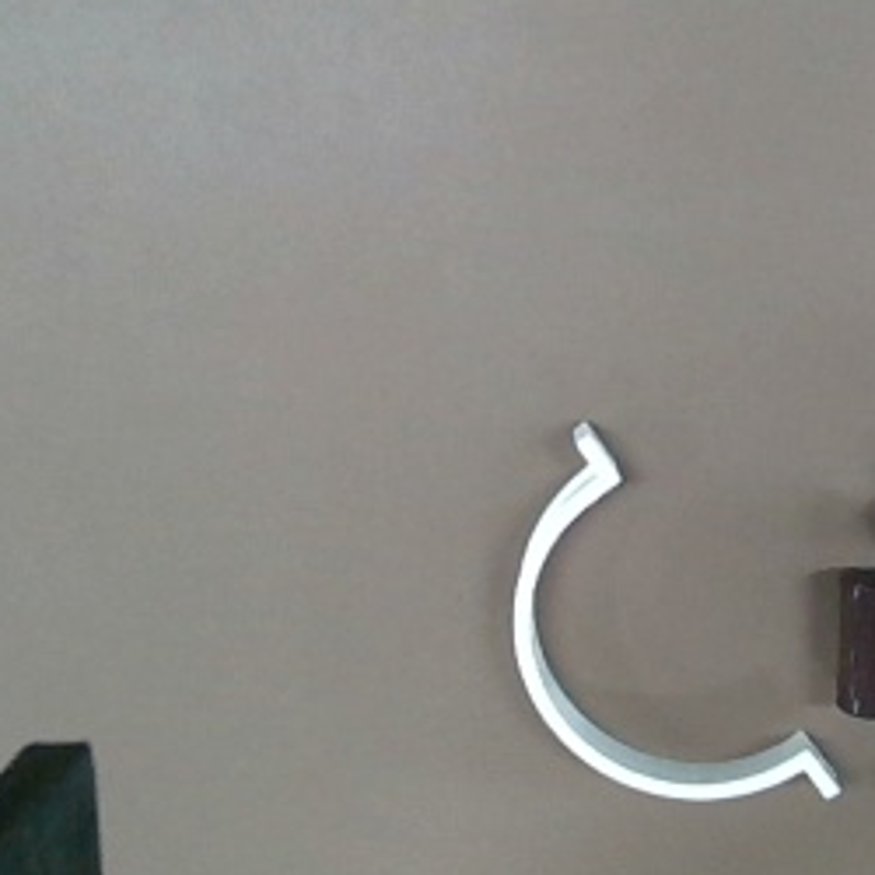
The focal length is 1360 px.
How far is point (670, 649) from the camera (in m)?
0.62
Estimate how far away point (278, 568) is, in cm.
62.7
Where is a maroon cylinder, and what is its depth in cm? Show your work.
Location: (869, 596)
Edge pixels: (871, 568), (871, 719)
Apparent size = 719 - 568 = 151 px
Actual size ≈ 6.6 cm
Distance from the camera = focal length × actual size / apparent size = 1360 × 6.6 / 151 = 59.4 cm
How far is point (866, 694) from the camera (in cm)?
59.5
